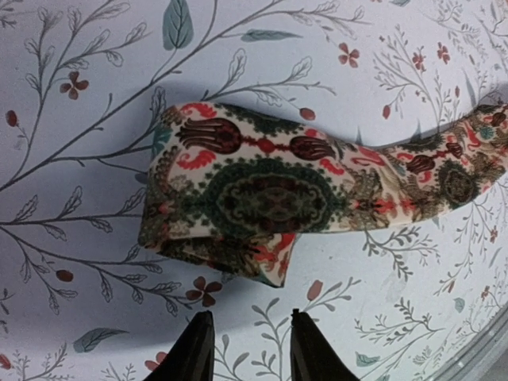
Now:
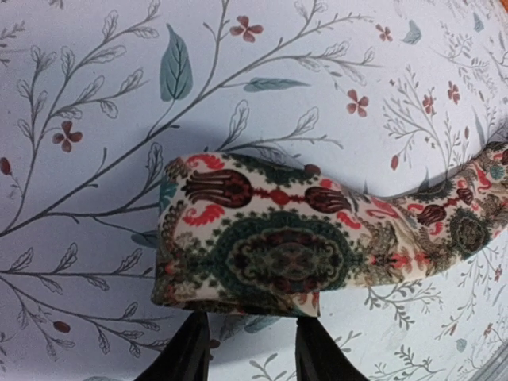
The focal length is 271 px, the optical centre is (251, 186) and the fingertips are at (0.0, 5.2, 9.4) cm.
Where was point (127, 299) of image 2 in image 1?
[130, 240]
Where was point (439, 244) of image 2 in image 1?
[427, 191]
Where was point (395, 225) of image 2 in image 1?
[380, 172]
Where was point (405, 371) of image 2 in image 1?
[405, 326]
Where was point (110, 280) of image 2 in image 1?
[114, 221]
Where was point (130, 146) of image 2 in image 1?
[135, 91]
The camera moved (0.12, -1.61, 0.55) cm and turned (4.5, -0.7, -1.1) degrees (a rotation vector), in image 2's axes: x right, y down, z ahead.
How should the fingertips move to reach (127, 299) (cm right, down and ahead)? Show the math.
Match in image 1: (130, 240)
Lens distortion: too large to triangulate
Depth ~ 9.4 cm
Right of the camera ~ -4.9 cm
Down from the camera ~ 4.5 cm
From the fingertips = (right, down, depth) - fingertips = (-4.9, 4.5, 9.4) - (0.0, 5.2, 9.4) = (-4.9, -0.7, 0.0) cm
Between the fingers? maybe
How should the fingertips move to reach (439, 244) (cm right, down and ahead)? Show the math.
Match in image 1: (427, 191)
Lens distortion: too large to triangulate
Depth ~ 11.2 cm
Right of the camera ~ 9.5 cm
Down from the camera ~ 2.9 cm
From the fingertips = (right, down, depth) - fingertips = (9.5, 2.9, 11.2) - (0.0, 5.2, 9.4) = (9.5, -2.3, 1.8) cm
Between the fingers? no
